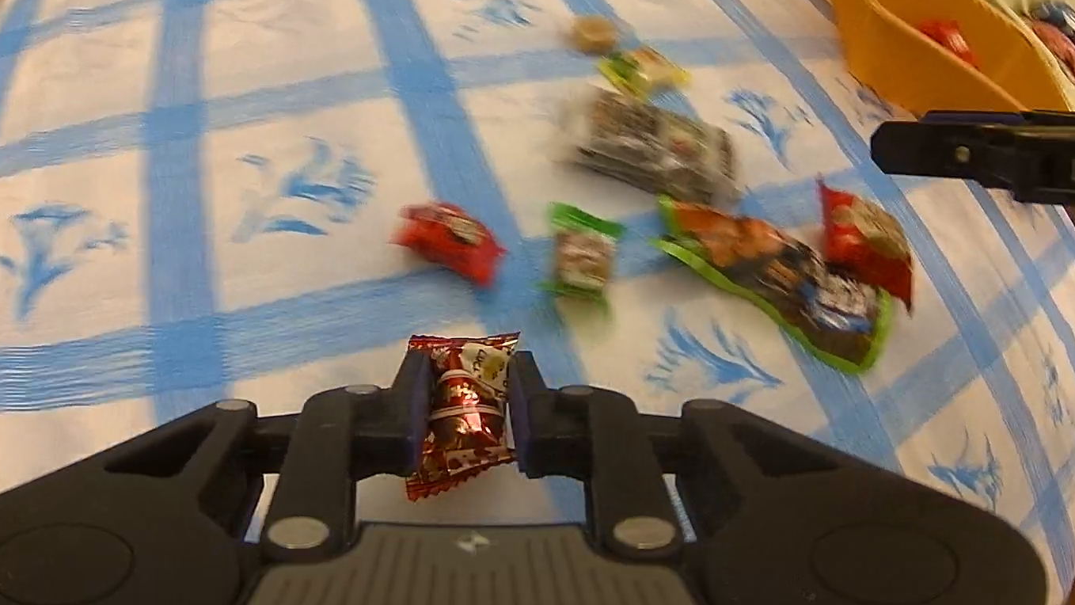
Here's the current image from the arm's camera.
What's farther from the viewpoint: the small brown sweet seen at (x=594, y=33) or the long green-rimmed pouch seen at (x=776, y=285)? the small brown sweet
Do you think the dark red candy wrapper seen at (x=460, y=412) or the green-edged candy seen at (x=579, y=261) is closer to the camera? the dark red candy wrapper
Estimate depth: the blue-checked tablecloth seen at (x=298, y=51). 0.277 metres
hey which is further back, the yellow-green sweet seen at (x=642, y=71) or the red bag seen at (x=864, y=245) the yellow-green sweet
